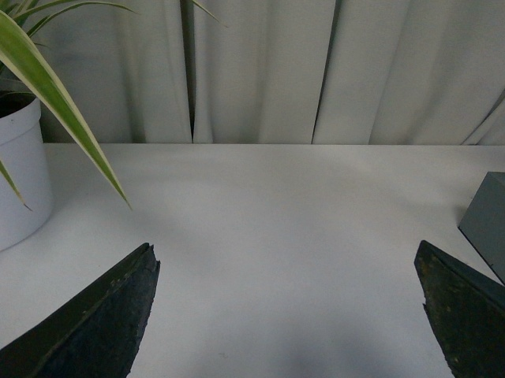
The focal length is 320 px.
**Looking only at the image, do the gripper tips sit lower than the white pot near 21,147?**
yes

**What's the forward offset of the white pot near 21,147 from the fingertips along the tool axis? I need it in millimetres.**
198 mm

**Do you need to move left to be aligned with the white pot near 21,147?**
yes

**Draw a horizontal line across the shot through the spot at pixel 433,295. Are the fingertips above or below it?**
above

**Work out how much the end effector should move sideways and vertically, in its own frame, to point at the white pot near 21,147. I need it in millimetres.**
left by 227 mm and down by 43 mm

